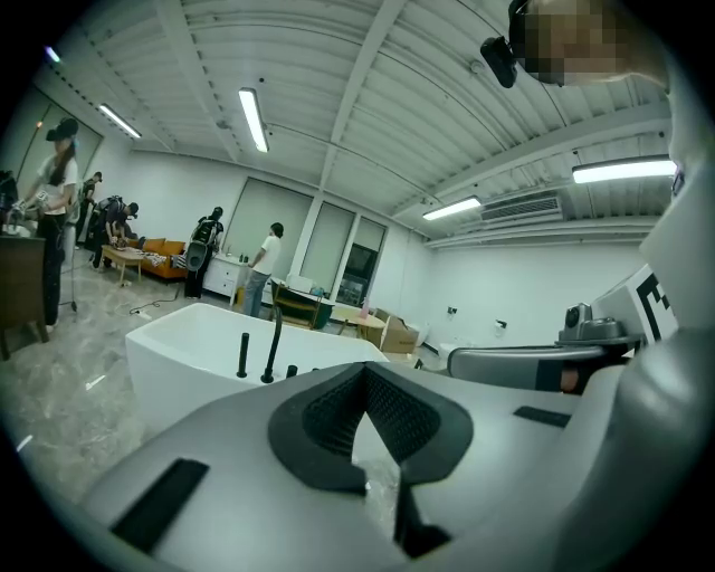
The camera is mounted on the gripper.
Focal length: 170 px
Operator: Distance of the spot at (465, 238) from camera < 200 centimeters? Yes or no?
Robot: No.
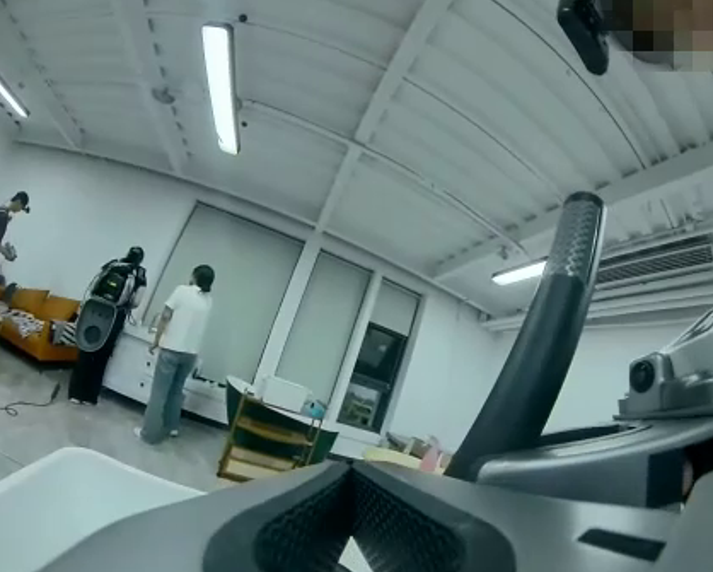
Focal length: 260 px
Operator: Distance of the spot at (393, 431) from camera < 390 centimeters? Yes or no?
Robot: Yes.
